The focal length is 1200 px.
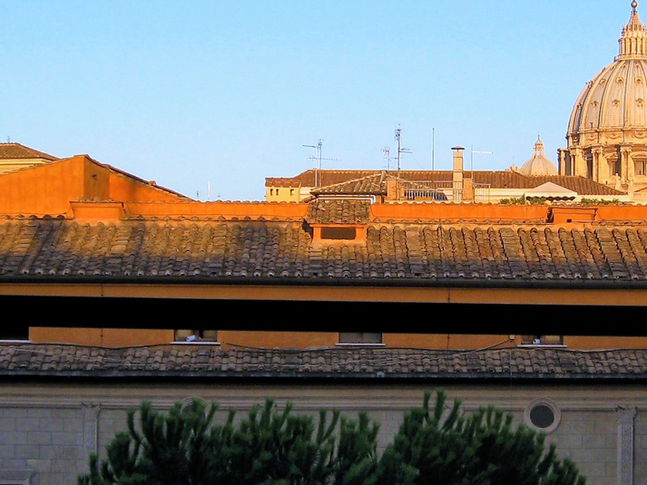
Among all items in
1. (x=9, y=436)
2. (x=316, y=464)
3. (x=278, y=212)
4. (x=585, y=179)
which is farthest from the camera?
(x=585, y=179)

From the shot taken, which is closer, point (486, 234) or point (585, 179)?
point (486, 234)

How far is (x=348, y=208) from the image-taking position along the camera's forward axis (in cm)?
1559

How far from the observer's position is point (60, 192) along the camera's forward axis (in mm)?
18710

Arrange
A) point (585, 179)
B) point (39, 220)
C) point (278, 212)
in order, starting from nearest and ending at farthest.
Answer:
point (39, 220)
point (278, 212)
point (585, 179)

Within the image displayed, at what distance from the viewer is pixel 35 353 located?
44.9 feet

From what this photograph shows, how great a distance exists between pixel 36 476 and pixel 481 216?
729 centimetres

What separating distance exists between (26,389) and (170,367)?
1.57 metres

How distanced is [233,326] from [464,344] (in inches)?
531

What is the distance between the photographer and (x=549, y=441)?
13603 mm

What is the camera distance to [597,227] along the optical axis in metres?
15.5

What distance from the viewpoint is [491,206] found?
1732 centimetres

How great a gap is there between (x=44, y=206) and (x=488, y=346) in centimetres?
781

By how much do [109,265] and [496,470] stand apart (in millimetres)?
7394

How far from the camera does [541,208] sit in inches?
671

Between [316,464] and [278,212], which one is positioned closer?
[316,464]

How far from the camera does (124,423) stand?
1338 centimetres

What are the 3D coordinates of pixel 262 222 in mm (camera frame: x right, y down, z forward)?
(-799, -261, 15900)

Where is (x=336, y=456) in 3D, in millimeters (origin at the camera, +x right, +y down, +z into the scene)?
(80, 1376, 7637)

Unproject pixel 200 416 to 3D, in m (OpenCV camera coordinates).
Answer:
(-0.74, 1.05, 7.20)

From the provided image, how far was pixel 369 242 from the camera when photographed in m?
15.2

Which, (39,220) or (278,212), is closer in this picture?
(39,220)

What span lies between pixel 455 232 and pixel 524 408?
2.77m
